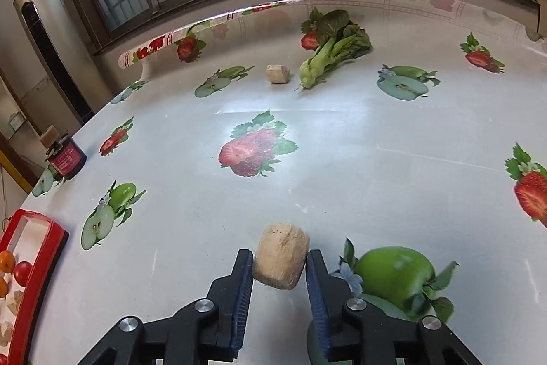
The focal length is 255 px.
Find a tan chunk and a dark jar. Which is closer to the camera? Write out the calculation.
Tan chunk: at (282, 262), depth ~ 11.3 cm
Dark jar: at (67, 158), depth ~ 29.8 cm
Depths: 11.3 < 29.8
Closer: tan chunk
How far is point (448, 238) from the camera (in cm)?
13.3
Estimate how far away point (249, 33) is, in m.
0.384
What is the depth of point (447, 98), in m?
0.216
